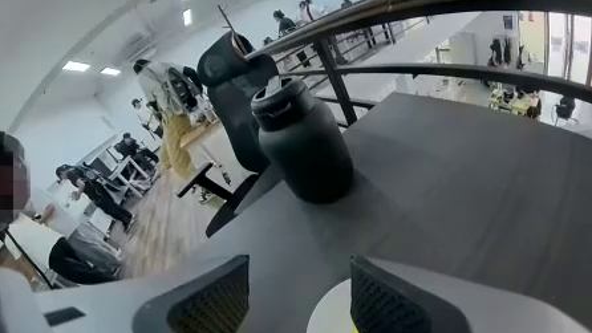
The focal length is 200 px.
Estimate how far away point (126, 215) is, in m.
3.276
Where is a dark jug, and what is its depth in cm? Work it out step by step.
Pixel: (300, 137)
Opposite edges: (271, 162), (334, 118)
Apparent size = √((334 - 271)² + (162 - 118)²) = 77 px
Physical size ≈ 14.1 cm
Depth = focal length · physical size / apparent size = 200 · 14.1 / 77 = 36.6 cm
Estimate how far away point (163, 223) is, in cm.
260.0
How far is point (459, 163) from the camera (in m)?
0.310
